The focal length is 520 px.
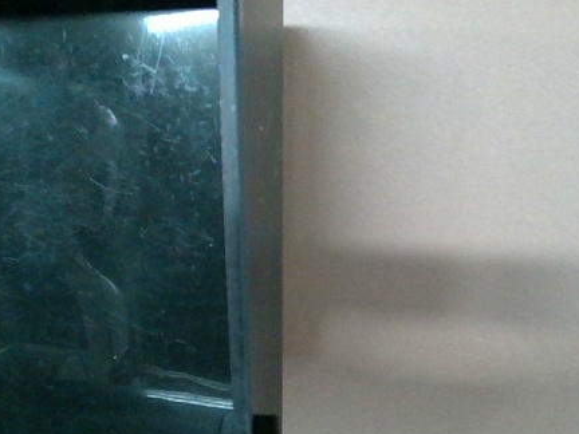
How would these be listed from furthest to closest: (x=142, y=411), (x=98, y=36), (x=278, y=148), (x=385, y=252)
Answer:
(x=385, y=252) → (x=142, y=411) → (x=98, y=36) → (x=278, y=148)

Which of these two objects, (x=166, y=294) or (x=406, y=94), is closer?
(x=166, y=294)

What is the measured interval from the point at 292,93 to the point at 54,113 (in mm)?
108

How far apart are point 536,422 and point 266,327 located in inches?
7.30

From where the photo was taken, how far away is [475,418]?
0.26 meters

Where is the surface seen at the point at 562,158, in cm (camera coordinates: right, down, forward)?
(12.9, -2.7, 24.7)

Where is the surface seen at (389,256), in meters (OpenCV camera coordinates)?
(0.050, 0.020, 0.260)

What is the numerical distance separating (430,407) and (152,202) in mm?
175

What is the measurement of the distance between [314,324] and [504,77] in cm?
15.1

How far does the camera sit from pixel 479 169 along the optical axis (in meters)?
0.25

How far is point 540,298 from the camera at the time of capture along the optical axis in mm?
254

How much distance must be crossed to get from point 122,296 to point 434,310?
15.2cm

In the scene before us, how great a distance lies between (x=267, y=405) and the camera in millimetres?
162

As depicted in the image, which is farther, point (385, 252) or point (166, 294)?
point (385, 252)

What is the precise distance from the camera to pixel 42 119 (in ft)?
0.72

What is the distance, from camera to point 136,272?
227 mm

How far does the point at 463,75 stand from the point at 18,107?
0.20m

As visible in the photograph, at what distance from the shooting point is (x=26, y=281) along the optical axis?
23.4 cm

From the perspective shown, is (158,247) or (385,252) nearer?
(158,247)

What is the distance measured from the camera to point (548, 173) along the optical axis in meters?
0.25

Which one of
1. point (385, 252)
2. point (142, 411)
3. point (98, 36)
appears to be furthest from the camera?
point (385, 252)

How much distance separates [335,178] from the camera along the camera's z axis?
26.0cm

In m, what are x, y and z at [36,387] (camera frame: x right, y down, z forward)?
(-0.121, 0.082, 0.242)
